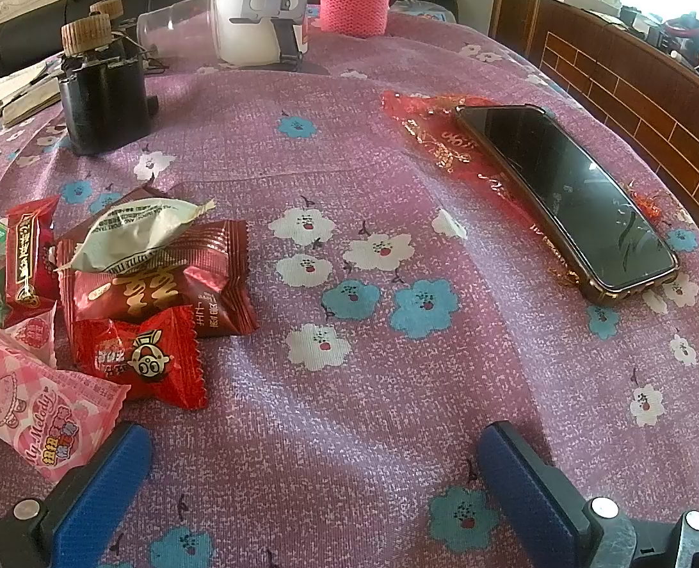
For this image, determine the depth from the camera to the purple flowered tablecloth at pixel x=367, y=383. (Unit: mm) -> 125 mm.
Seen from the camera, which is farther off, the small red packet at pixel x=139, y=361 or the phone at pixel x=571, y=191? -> The phone.
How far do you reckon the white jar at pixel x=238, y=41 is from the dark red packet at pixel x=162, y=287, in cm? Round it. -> 26 cm.
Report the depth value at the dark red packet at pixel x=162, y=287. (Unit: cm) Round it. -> 12 cm.
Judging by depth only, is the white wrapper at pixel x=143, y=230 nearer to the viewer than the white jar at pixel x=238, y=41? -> Yes.
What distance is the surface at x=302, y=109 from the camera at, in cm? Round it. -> 25 cm.
